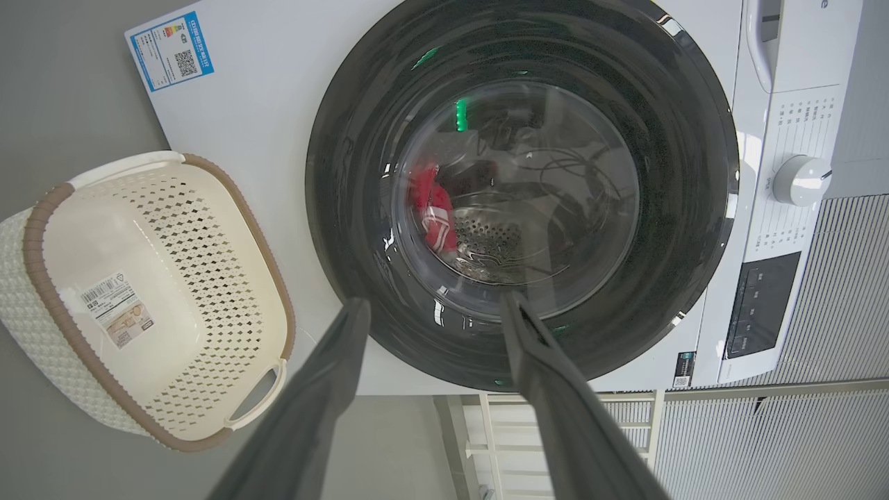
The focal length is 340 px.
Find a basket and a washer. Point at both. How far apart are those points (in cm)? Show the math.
Basket: pixel (146, 310), depth ≈ 40.2 cm
Washer: pixel (474, 150), depth ≈ 43.6 cm
Gap in the image plane ≈ 44.7 cm
Depth gap = 43.6 - 40.2 = 3.4 cm
Total distance = √(gap in the image plane² + depth gap²) = √(44.7² + 3.4²) = 44.8 cm
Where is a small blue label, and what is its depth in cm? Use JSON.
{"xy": [171, 44], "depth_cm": 37.4}
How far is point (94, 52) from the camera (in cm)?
36.1
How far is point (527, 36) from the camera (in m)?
0.306
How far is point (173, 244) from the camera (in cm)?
42.7
